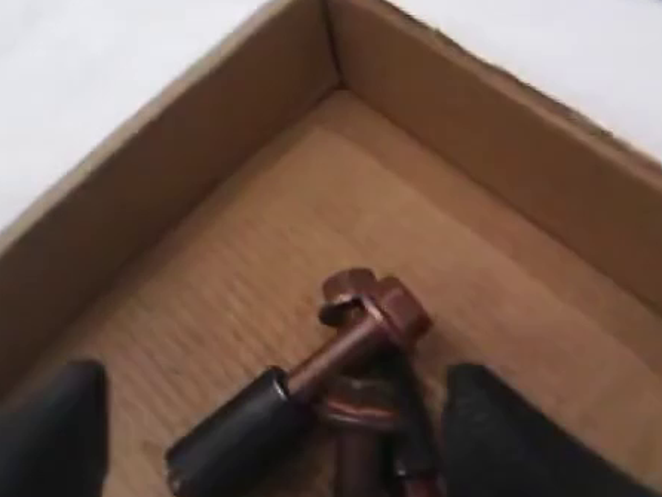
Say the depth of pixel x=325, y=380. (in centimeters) 17.5
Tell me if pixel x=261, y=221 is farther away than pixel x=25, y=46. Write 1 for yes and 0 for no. 0
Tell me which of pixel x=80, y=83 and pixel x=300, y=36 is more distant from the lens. pixel x=80, y=83
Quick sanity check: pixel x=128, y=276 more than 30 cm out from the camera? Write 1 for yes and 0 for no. 0
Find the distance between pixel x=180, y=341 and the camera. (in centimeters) 20.3
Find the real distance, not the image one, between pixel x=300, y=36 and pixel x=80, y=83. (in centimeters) 8.8
